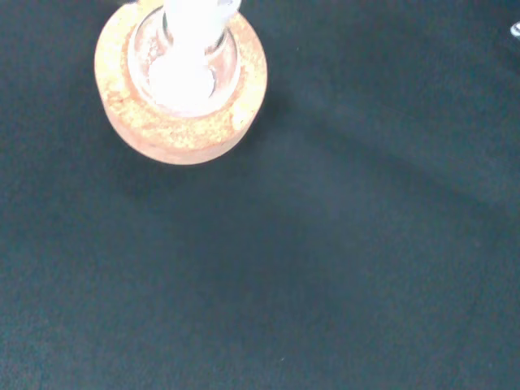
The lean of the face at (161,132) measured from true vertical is 83°.
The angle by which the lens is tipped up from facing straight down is 16°.
